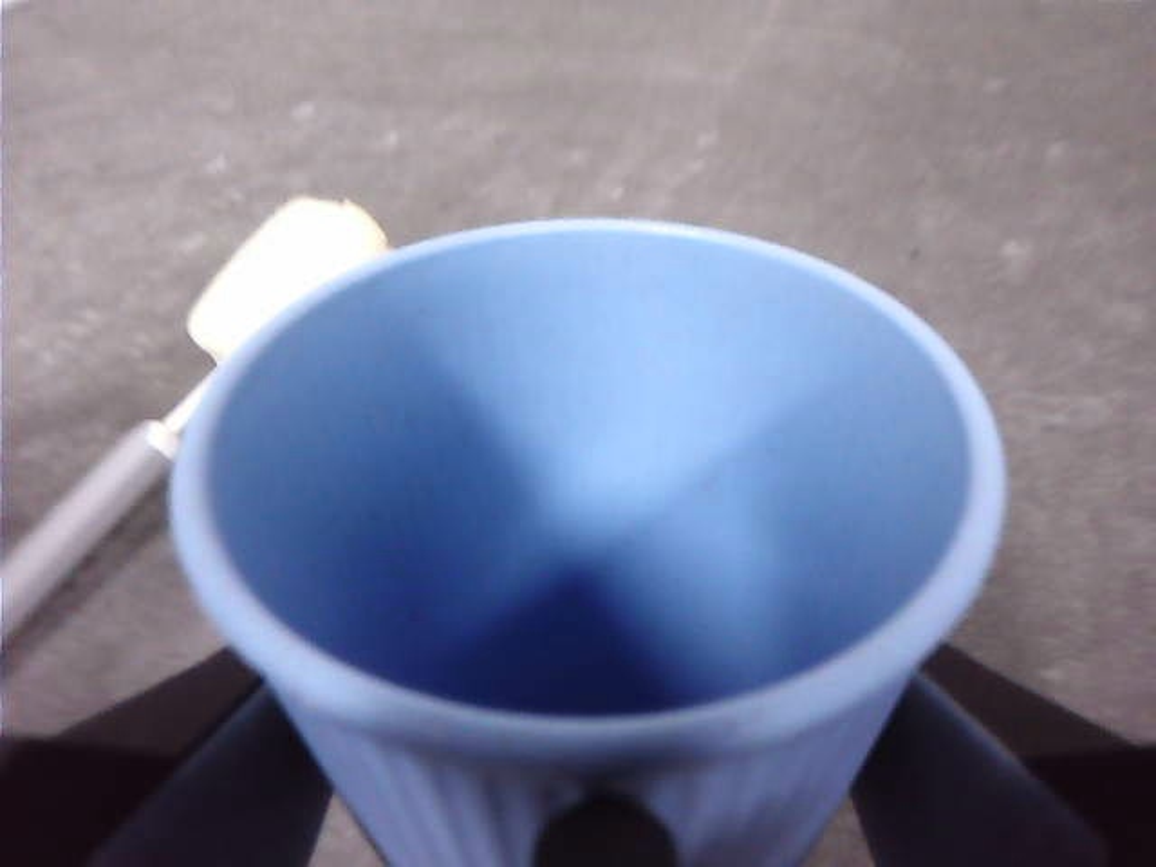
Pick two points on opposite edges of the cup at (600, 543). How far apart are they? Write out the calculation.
Physical size ~ 6.6 cm
Opposite edges: (177, 543), (996, 543)
Size in the image = 996 - 177 = 819 px
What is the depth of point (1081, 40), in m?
0.452
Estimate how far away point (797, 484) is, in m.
0.107
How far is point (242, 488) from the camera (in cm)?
8.1
